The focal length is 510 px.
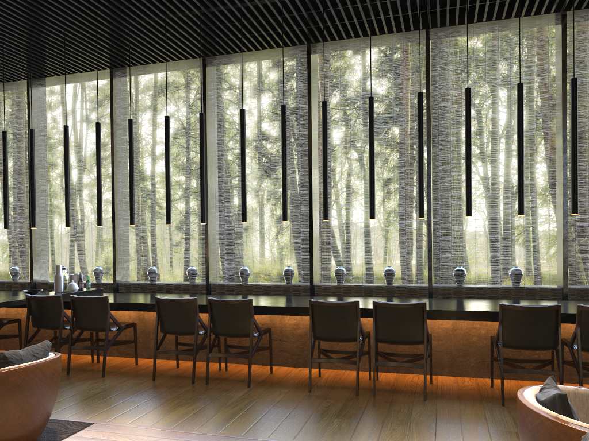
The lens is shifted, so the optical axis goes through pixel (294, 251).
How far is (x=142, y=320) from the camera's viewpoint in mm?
6009

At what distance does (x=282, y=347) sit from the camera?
553 cm

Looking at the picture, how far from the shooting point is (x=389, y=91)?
6406 millimetres

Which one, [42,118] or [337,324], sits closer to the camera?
[337,324]

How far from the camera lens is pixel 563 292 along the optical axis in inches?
230

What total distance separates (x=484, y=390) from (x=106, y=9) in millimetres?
5511

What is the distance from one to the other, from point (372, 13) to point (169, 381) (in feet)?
14.9

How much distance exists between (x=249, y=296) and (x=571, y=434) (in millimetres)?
4544

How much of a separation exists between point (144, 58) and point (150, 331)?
3789 millimetres

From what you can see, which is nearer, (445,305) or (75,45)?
(445,305)

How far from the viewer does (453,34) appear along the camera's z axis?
6361 mm

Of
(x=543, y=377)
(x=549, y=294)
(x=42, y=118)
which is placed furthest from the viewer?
(x=42, y=118)

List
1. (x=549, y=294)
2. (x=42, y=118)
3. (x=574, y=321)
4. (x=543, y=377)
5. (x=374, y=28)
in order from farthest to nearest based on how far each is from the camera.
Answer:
(x=42, y=118), (x=374, y=28), (x=549, y=294), (x=543, y=377), (x=574, y=321)

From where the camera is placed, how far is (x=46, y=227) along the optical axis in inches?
323

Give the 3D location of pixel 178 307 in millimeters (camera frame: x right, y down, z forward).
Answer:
(-1136, 558, 4990)

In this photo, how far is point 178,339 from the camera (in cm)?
588

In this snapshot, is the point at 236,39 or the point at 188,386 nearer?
the point at 188,386

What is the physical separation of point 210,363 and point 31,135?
12.1ft

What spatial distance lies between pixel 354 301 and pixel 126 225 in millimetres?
4563

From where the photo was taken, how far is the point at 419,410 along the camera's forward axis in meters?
4.02

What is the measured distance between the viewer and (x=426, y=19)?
243 inches

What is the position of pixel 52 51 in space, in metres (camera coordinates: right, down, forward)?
(-3.22, -2.64, 6.76)

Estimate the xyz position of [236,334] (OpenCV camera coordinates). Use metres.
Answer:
(-0.56, 0.81, 4.89)
